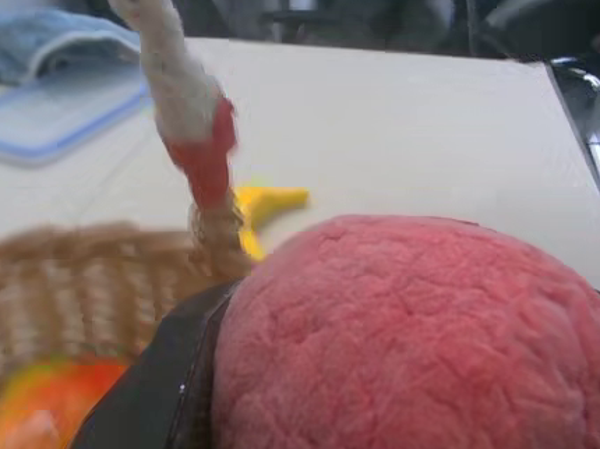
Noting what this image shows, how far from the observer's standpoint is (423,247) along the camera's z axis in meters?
0.069

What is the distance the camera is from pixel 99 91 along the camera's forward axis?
609mm

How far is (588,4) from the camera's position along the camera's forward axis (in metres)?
0.192

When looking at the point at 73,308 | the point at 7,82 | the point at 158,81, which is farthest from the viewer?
the point at 7,82

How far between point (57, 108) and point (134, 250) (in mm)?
397

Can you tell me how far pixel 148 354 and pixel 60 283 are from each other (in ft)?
0.650

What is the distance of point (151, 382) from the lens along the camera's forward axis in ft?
0.209

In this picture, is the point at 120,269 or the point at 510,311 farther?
the point at 120,269

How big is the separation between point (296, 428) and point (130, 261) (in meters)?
0.200

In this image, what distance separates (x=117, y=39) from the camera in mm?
603

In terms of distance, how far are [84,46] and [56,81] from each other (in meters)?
0.057

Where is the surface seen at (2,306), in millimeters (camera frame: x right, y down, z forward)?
(-129, 35, 238)

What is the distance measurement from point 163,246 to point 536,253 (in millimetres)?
191

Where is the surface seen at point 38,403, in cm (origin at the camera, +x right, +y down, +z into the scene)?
(-8.7, 6.0, 18.0)

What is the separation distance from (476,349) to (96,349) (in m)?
0.232

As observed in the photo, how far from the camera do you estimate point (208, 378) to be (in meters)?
0.069

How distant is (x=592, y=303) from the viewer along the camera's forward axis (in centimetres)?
6.3

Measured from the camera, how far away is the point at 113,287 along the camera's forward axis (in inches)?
9.90

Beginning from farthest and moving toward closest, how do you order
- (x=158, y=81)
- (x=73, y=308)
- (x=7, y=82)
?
(x=7, y=82)
(x=73, y=308)
(x=158, y=81)

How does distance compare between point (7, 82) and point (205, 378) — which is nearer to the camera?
point (205, 378)

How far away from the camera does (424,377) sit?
56mm

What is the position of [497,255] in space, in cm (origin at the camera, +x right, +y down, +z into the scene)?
(2.4, 0.4, 6.7)

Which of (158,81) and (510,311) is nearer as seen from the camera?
(510,311)
